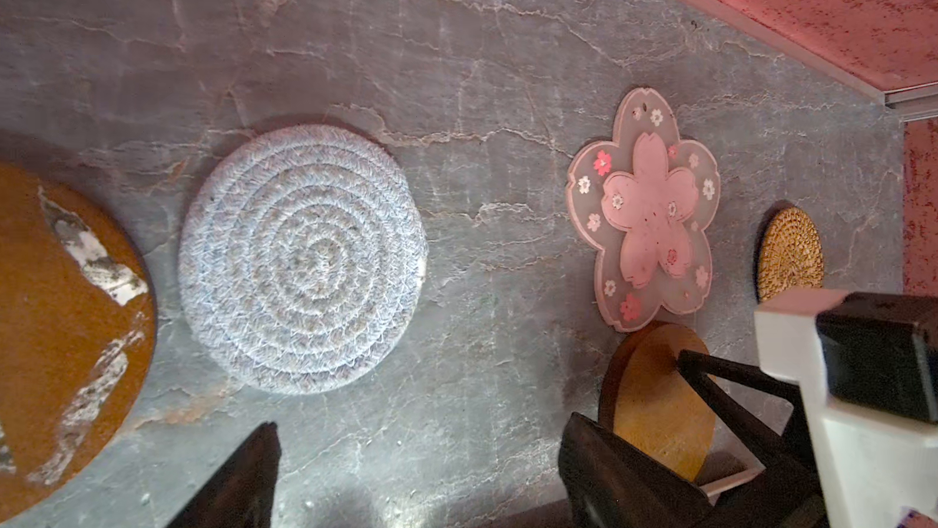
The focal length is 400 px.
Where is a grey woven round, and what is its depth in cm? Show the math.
Pixel: (304, 257)
Edges: (268, 132), (334, 388)
Size in pixels = sqrt((334 - 268)^2 + (388 - 132)^2) = 264 px
Physical size ≈ 10.7 cm
Distance from the camera = focal length * physical size / size in pixels = 400 * 10.7 / 264 = 16.2 cm
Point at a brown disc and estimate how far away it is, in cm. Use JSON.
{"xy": [653, 405], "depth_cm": 25.8}
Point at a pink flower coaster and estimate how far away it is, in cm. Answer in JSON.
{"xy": [644, 220], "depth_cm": 27.2}
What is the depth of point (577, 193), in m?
0.246
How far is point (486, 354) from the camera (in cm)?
21.6
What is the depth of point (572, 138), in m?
0.247
